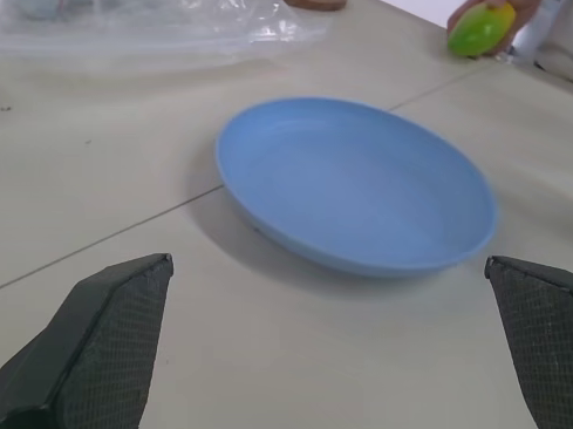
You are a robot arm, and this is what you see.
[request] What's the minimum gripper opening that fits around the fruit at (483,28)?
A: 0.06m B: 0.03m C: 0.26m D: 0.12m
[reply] A
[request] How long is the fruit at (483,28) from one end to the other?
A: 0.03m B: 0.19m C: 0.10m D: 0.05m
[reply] C
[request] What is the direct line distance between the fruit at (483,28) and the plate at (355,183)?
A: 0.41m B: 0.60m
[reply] A
